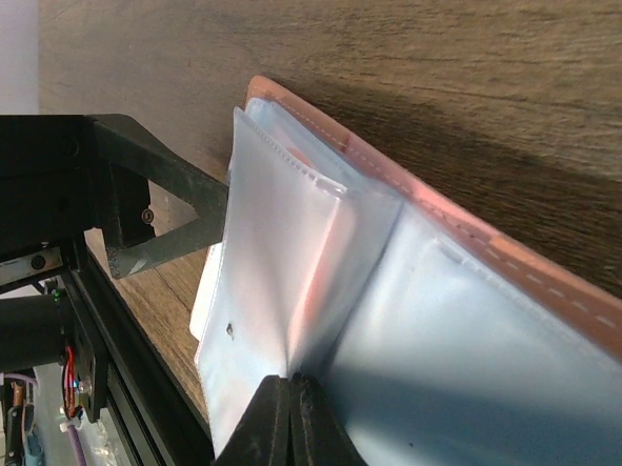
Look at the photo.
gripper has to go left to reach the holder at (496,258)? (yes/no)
No

